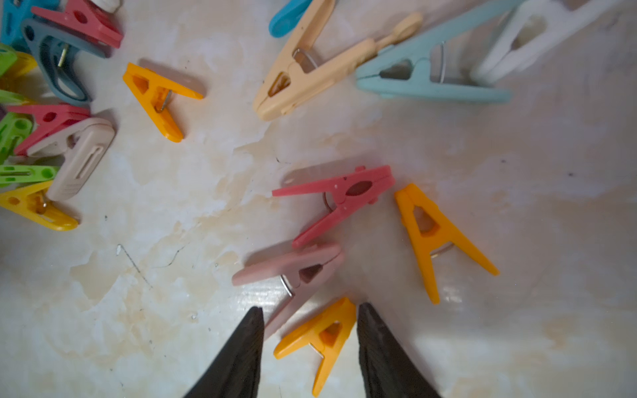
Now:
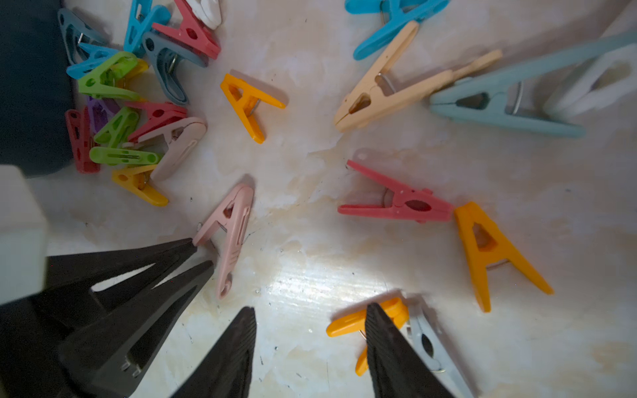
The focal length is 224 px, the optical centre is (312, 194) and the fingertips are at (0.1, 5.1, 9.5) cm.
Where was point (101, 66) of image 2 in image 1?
out of view
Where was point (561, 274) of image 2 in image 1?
[505, 252]
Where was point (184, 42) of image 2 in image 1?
[73, 28]
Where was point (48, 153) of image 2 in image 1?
out of view
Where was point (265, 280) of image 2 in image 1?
[201, 302]
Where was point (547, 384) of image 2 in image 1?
[505, 371]
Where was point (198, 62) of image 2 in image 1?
[95, 52]
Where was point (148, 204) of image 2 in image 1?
[50, 229]
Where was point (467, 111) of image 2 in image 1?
[393, 83]
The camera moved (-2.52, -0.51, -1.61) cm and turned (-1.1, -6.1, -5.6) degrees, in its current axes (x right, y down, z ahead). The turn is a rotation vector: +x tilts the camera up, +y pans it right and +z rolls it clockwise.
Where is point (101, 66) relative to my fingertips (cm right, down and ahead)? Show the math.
In image 1: out of view, so can't triangulate
Estimated depth ~ 16.8 cm
Right of the camera ~ -15.9 cm
Down from the camera ~ -9.0 cm
From the fingertips = (right, down, depth) - fingertips = (-15.9, -9.0, 16.8) - (0.1, 5.1, 9.5) = (-16.0, -14.1, 7.3) cm
Would the fingertips close on that exact spot? no
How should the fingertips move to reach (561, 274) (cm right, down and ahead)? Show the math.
In image 1: (505, 252)
Lens distortion: small
Without the rotation = (505, 252) rotated by (1.1, 6.1, 5.6) degrees = (542, 275)
Shift in x = 542 - 561 = -19 px
Pixels from centre = 542 - 312 = 230 px
Depth = (focal length * move right - pixels from centre * move ahead) / shift = (224 * (-2.52) - 230 * (-1.61)) / (-19) = (-564.48 - (-370.3)) / (-19) = -194.18 / (-19) = 10.2 cm
Right of the camera ~ 11.4 cm
Down from the camera ~ 3.4 cm
From the fingertips = (right, down, depth) - fingertips = (11.4, 3.4, 10.2) - (0.1, 5.1, 9.5) = (11.3, -1.7, 0.7) cm
Would the fingertips close on that exact spot? no
